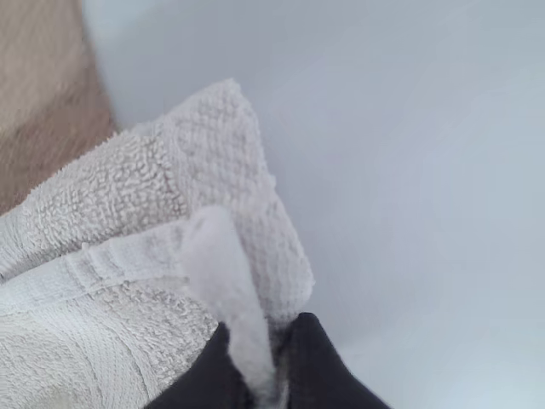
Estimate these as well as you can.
Can you see the towel? True or false? true
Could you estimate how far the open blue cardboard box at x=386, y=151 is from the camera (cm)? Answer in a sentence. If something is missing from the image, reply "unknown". unknown
